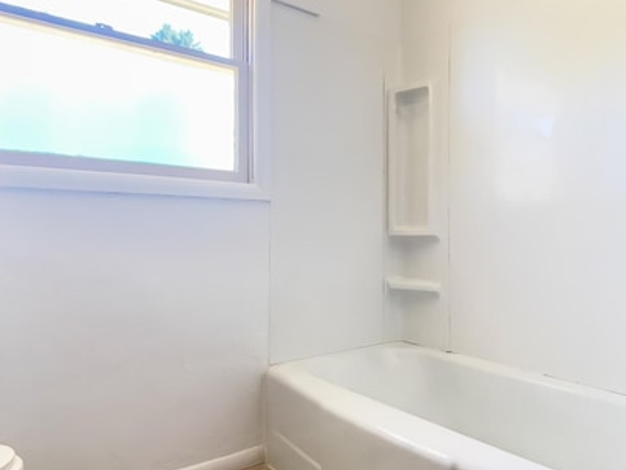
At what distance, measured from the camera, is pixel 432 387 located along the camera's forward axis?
84.4 inches

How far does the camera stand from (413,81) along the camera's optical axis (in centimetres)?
239

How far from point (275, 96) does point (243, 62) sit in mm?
194

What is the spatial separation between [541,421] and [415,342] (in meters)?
0.80

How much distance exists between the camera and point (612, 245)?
1.54 meters

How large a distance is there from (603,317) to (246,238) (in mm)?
1466

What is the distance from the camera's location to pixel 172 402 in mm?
1910

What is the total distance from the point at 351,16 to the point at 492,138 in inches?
38.2

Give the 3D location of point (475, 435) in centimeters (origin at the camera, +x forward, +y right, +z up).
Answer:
(191, 70, -86)

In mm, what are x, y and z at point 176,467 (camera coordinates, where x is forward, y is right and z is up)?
(1913, -520, -914)

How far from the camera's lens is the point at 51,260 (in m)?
1.70

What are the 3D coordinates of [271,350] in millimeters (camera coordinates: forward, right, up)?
(2125, -175, -518)

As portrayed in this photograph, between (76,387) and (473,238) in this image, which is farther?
(473,238)

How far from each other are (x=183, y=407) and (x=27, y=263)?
771mm

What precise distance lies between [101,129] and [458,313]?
1.69 m

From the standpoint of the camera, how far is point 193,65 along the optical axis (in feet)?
6.69

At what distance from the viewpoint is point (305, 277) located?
2.22 meters

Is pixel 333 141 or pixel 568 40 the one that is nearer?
pixel 568 40

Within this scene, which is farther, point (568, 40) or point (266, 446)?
point (266, 446)

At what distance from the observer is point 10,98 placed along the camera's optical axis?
1703mm

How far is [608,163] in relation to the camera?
155 cm
